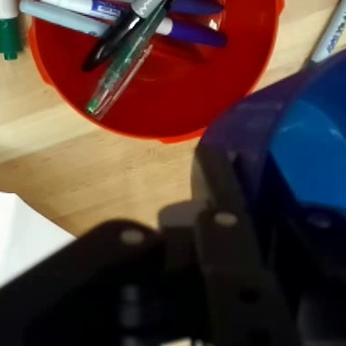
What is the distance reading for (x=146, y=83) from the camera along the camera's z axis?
0.437 meters

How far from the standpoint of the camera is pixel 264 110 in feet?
0.536

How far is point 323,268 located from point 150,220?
0.366 metres

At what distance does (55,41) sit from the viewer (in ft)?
1.227

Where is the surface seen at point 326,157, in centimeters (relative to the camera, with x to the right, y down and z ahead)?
(5.4, -0.6, 23.8)

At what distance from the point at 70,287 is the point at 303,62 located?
0.371 m

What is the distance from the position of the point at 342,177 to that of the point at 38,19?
20.2 cm

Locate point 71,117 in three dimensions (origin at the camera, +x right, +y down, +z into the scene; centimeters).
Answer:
(-7.2, -3.9, 45.8)

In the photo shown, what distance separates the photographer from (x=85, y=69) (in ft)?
1.264

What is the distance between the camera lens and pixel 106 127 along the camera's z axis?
379 mm

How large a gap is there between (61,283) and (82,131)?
362 millimetres

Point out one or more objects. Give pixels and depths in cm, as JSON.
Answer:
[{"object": "bowl", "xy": [185, 102], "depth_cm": 41.8}]

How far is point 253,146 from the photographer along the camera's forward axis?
15.5 centimetres

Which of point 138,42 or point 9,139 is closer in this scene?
point 138,42

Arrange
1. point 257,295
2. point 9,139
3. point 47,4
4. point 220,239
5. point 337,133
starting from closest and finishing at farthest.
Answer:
1. point 257,295
2. point 220,239
3. point 337,133
4. point 47,4
5. point 9,139

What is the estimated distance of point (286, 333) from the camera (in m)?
0.092

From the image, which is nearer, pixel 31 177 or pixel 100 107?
pixel 100 107

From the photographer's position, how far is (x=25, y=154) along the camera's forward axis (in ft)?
1.530
